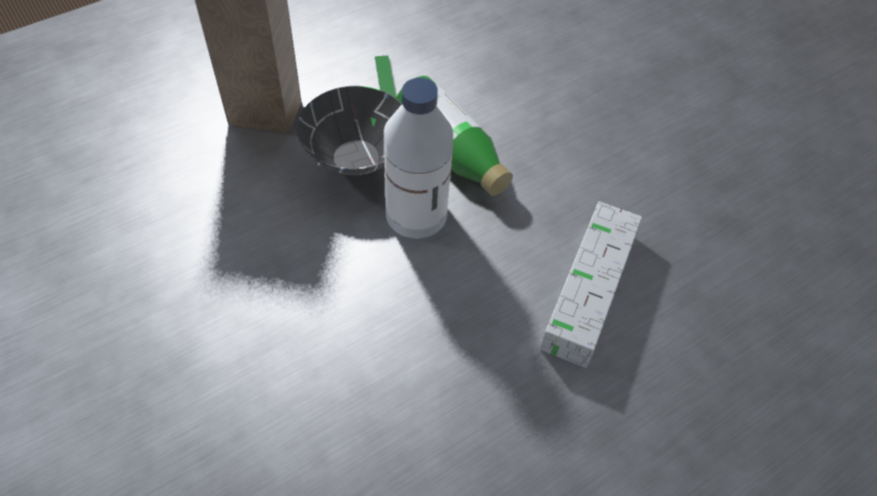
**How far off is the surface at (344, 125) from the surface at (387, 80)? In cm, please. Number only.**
9

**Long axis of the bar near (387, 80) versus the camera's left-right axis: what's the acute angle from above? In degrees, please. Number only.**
81

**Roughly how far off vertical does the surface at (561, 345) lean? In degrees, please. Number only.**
0

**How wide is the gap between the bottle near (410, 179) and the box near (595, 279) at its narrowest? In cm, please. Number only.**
13

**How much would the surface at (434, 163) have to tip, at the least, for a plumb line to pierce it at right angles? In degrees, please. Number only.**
90

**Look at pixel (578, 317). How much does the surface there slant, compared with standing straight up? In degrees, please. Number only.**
90

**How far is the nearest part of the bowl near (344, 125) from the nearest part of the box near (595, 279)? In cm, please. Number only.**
19

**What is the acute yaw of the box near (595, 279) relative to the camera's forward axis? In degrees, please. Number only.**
20

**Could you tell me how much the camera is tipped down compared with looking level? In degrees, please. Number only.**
55

